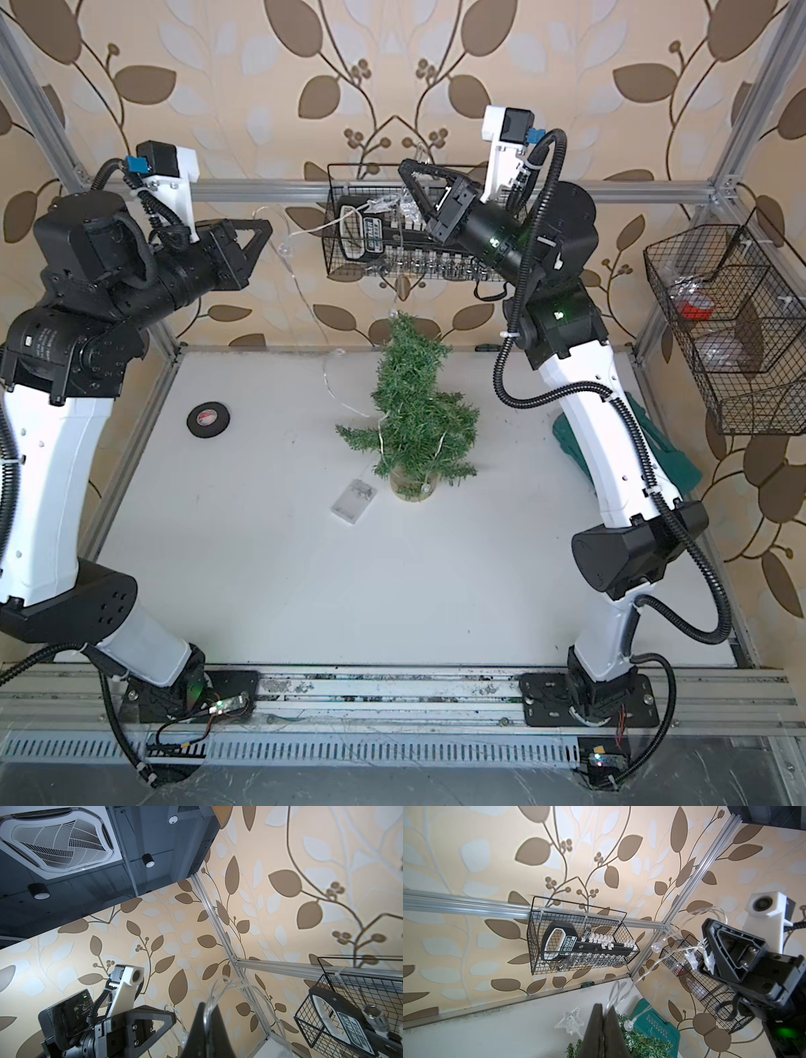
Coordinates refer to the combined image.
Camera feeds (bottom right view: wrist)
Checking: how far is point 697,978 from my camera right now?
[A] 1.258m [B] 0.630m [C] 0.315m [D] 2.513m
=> B
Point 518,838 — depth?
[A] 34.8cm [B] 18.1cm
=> A
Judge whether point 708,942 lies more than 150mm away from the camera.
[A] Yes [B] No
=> A
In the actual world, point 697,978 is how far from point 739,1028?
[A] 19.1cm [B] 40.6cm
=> A
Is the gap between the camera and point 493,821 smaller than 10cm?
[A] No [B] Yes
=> A
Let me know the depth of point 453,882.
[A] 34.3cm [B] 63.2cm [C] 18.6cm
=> A
